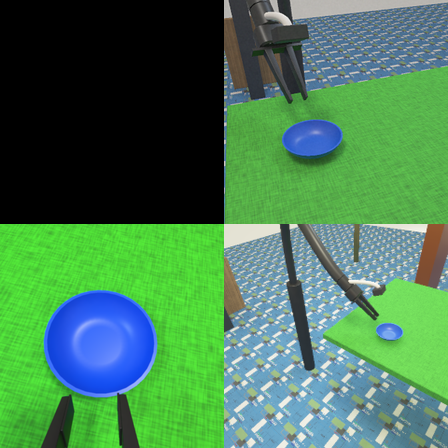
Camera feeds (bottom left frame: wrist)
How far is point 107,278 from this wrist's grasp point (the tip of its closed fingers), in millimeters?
165

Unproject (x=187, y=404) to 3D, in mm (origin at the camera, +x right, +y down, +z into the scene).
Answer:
(77, 70, 175)

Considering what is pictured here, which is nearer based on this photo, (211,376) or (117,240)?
(211,376)

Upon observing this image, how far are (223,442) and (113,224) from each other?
30.5 centimetres

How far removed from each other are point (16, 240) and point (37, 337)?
0.145 meters

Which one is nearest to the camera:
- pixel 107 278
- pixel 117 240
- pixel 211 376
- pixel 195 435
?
pixel 195 435

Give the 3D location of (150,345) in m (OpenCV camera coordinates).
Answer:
(0.039, 0.009, 0.171)

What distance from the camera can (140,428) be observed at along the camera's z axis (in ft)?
0.535

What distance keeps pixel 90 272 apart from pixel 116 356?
117 mm

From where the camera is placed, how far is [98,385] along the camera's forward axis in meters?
0.160

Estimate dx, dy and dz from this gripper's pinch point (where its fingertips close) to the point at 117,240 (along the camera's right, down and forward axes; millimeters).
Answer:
(18, -176, 144)

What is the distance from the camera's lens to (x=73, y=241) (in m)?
0.238

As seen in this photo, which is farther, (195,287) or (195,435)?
(195,287)

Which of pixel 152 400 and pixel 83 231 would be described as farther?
pixel 83 231

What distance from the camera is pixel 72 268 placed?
22.1 centimetres

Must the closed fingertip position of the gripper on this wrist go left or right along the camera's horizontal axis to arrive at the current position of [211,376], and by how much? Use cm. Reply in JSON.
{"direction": "right", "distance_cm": 12.0}

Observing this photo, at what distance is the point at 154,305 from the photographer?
0.698 feet

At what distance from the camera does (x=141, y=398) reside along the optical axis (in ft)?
0.567

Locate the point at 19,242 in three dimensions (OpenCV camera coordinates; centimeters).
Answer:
(-12.4, -12.6, 22.9)

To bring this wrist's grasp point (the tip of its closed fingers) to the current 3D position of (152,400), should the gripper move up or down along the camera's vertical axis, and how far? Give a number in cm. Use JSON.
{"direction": "down", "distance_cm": 2.7}

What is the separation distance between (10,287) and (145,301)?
165 mm

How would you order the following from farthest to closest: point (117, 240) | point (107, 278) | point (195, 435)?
point (117, 240) → point (107, 278) → point (195, 435)

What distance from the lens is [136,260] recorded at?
236mm

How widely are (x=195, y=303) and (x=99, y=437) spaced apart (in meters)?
0.191

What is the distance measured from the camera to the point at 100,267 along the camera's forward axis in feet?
0.741

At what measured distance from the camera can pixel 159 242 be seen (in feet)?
0.827

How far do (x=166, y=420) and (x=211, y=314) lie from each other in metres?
0.140
